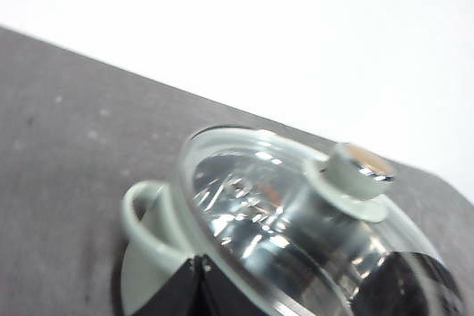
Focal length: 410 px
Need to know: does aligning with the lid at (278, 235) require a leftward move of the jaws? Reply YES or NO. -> NO.
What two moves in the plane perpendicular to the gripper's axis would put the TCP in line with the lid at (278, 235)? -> Move 8.1 centimeters right and 12.1 centimeters down.
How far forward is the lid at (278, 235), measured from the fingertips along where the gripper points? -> 25.7 centimeters from the fingertips.
